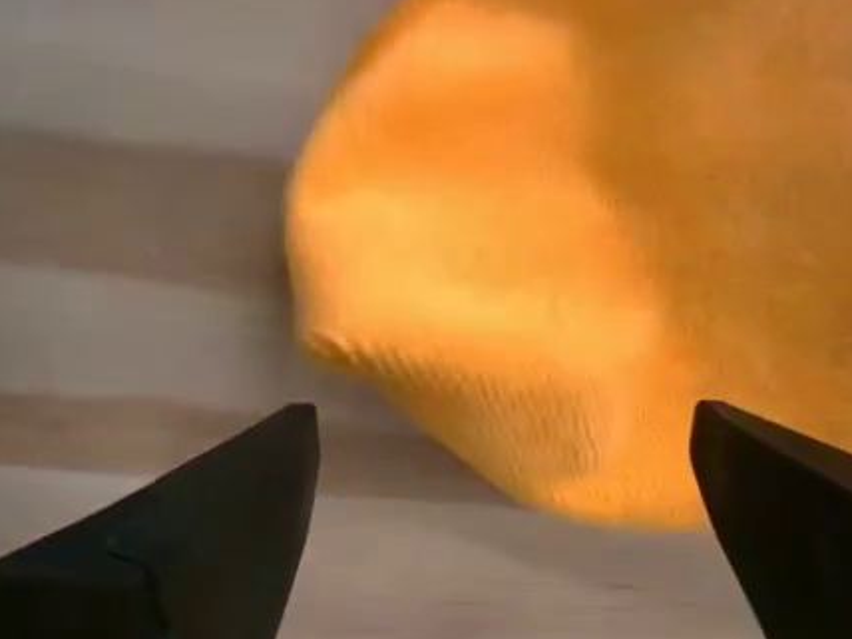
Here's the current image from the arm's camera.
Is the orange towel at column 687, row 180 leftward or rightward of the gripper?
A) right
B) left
A
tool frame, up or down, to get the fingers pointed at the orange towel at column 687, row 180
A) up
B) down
A
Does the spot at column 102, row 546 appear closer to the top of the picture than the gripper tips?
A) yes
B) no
B
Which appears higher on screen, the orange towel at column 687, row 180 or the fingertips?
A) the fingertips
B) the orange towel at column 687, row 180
B
